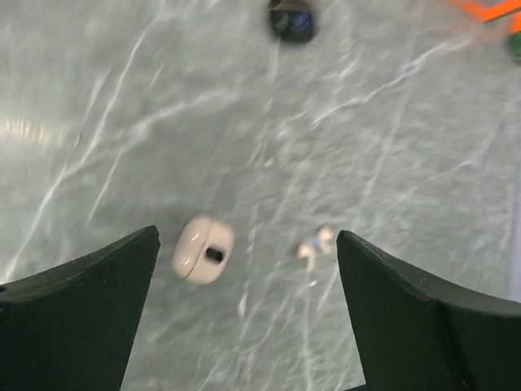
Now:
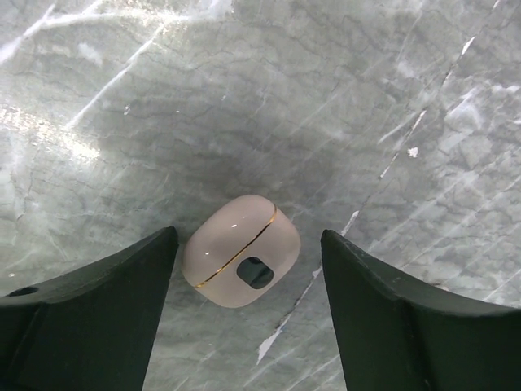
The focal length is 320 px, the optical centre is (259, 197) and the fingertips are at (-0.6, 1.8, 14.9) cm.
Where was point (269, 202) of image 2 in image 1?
[206, 217]
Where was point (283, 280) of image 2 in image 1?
[233, 260]
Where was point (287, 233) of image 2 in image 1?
[222, 230]
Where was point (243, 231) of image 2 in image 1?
[198, 237]
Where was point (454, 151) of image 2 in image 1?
[289, 154]
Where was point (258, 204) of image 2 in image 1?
[201, 221]
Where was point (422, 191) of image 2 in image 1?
[283, 181]
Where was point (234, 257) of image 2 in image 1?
[200, 253]
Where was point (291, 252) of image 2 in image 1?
[228, 238]
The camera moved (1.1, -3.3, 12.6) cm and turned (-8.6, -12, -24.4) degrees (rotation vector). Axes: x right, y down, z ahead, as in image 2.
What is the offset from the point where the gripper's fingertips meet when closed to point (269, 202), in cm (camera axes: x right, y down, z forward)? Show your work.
In image 1: (206, 217)
Lens distortion: small
Without the rotation = (206, 217) rotated by (8.6, 12, 24.4) degrees = (278, 161)
Disparity in y = 161 - 202 = -41 px
Pixels from centre = 161 - 197 = -36 px
Depth = (focal length × move down - pixels from centre × move ahead) / disparity = (320 × (-3.3) - (-36) × 12.6) / (-41) = (-1056 - (-453.6)) / (-41) = -602.4 / (-41) = 14.7 cm
Right of the camera = (x - centre x) × depth / focal length = (269 - 259) × 14.7 / 320 = 0.5 cm
Down from the camera = (y - centre y) × depth / focal length = (202 - 197) × 14.7 / 320 = 0.2 cm
From the fingertips = (right, down, depth) - fingertips = (0.5, 0.2, 14.7) - (-0.6, 1.8, 14.9) = (1.1, -1.6, -0.2) cm
Between the fingers? maybe
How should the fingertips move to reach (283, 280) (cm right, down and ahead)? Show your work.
In image 1: (233, 260)
Lens distortion: small
Without the rotation = (233, 260) rotated by (8.6, 12, 24.4) degrees = (285, 210)
Disparity in y = 210 - 280 = -70 px
Pixels from centre = 210 - 197 = 13 px
Depth = (focal length × move down - pixels from centre × move ahead) / disparity = (320 × (-3.3) - 13 × 12.6) / (-70) = (-1056 - 163.8) / (-70) = -1219.8 / (-70) = 17.4 cm
Right of the camera = (x - centre x) × depth / focal length = (283 - 259) × 17.4 / 320 = 1.3 cm
Down from the camera = (y - centre y) × depth / focal length = (280 - 197) × 17.4 / 320 = 4.5 cm
From the fingertips = (right, down, depth) - fingertips = (1.3, 4.5, 17.4) - (-0.6, 1.8, 14.9) = (1.9, 2.7, 2.5) cm
Between the fingers? no
